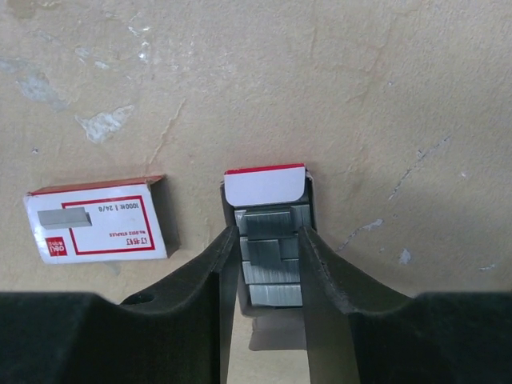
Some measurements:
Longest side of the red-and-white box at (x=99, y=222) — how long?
0.07 m
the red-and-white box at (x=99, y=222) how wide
0.04 m
